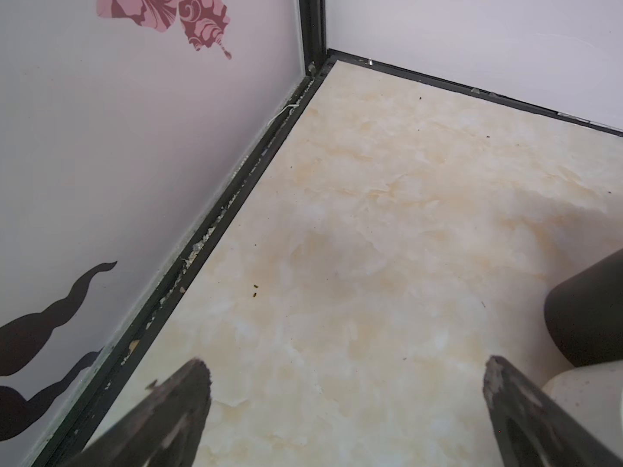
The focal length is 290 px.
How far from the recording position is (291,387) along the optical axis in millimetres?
244

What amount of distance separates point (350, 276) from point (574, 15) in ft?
1.309

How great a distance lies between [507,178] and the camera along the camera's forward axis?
317 mm

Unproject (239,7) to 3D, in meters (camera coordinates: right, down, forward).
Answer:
(-0.077, -0.233, 0.314)

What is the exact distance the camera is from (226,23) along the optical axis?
0.306 m

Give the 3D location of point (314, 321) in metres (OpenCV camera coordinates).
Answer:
(0.005, 0.072, 0.265)

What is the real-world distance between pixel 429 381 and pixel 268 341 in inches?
5.40

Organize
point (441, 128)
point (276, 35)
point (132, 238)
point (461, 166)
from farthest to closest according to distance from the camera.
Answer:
point (276, 35) > point (441, 128) > point (461, 166) > point (132, 238)

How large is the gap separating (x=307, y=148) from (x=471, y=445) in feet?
1.016

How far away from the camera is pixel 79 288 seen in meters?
0.273

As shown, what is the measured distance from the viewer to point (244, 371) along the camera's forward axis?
9.97 inches

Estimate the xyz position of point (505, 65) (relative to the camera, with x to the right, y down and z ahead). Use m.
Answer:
(0.277, -0.224, 0.370)

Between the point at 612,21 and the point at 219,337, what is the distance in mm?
536

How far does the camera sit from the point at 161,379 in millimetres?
256

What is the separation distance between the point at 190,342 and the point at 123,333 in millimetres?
97

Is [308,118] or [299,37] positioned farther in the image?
[299,37]

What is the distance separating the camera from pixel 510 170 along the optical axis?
32.1 cm

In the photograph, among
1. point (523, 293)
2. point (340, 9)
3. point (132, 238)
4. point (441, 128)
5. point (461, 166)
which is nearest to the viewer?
point (523, 293)

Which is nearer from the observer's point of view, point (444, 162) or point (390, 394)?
point (390, 394)

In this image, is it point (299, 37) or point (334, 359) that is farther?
point (299, 37)

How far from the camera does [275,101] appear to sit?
0.437 metres

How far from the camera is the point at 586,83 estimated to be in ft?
1.118

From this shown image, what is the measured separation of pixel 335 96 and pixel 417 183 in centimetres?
17.1
